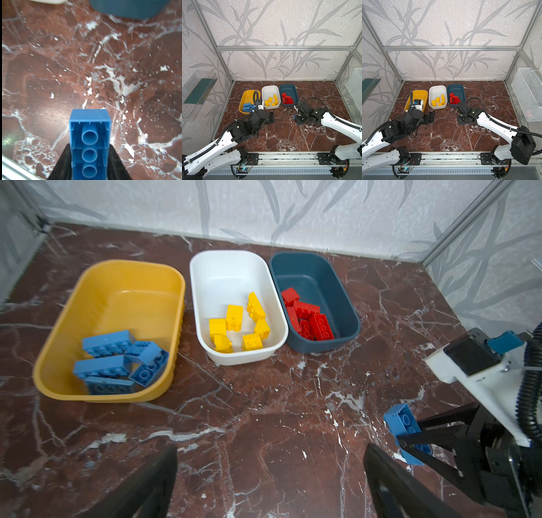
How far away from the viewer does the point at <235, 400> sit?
34.4 cm
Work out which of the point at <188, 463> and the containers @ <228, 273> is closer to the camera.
The point at <188, 463>
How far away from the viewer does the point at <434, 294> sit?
63.2 cm
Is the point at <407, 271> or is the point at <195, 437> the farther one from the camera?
The point at <407, 271>
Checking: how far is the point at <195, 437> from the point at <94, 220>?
58.5 cm
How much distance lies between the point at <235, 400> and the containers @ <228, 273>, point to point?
28.7 cm
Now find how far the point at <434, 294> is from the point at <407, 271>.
11.2 cm
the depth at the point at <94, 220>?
48.9 cm
